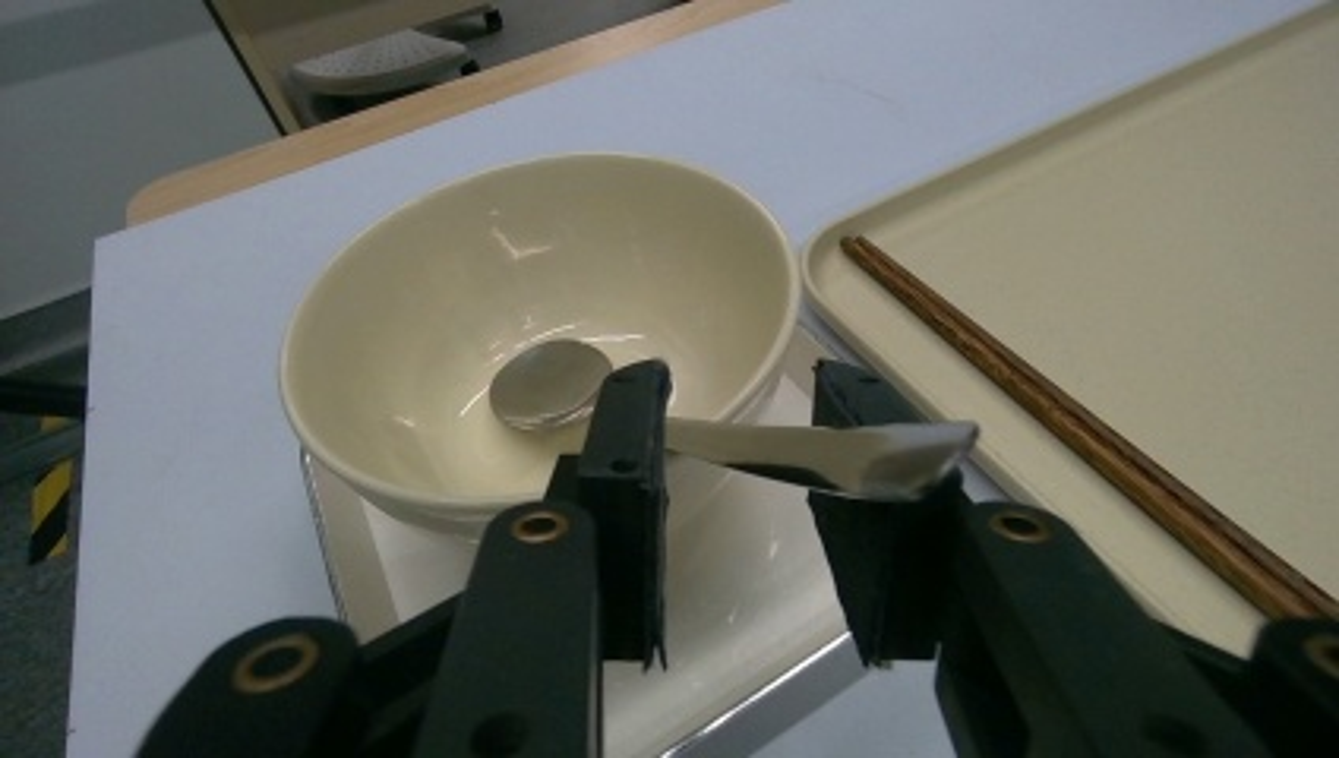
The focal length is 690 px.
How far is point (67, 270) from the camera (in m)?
1.180
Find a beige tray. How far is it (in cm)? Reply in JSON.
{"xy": [1128, 244], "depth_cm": 24.9}
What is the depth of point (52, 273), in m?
1.171
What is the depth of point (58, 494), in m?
1.052
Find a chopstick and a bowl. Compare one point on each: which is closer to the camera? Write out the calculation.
Chopstick: at (1242, 560), depth ≈ 16.3 cm
Bowl: at (611, 251), depth ≈ 21.0 cm
Compare the depths: 16.3 < 21.0
Closer: chopstick
